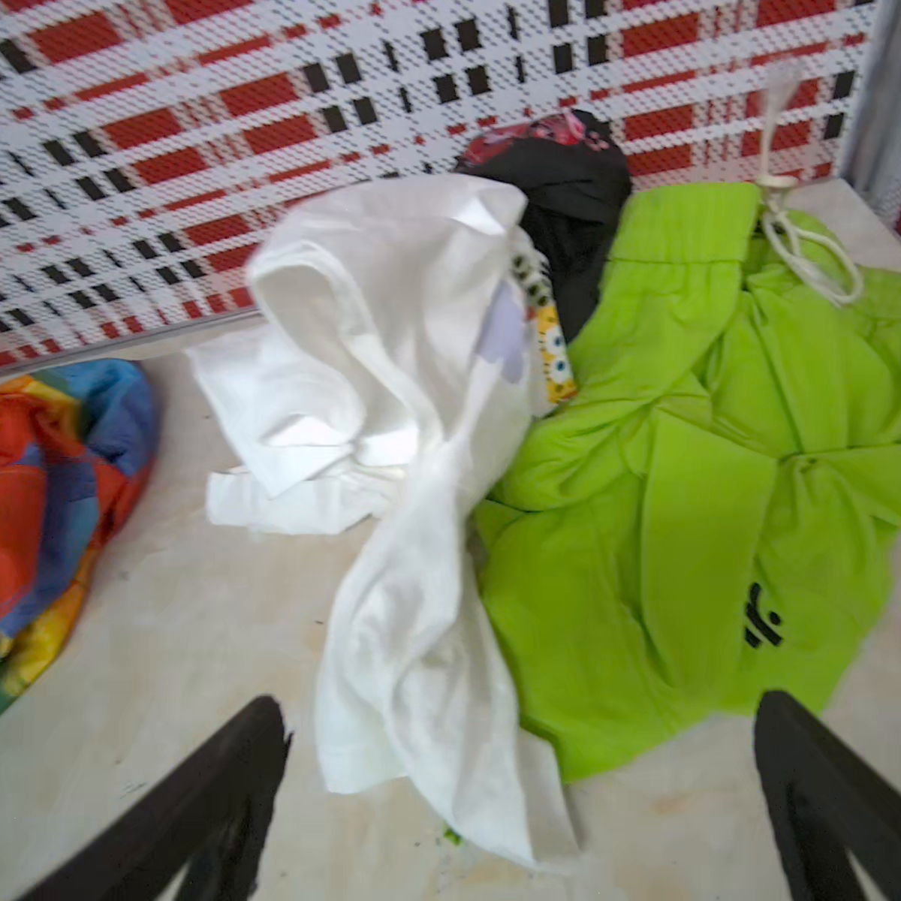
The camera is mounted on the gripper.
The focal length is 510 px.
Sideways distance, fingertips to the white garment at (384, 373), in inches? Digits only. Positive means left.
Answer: 2.2
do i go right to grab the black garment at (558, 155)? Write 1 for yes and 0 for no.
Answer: 1
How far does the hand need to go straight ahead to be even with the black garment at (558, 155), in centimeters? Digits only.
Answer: 29.5
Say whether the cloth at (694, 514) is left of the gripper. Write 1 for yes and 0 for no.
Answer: 0
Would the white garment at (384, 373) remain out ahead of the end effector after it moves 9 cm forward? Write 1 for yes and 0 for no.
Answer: 1
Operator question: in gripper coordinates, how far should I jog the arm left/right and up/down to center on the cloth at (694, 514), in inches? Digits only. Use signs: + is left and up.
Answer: -3.8, -2.9
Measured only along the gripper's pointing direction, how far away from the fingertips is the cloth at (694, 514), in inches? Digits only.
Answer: 6.7
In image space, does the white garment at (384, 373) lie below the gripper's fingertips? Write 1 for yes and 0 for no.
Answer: 0
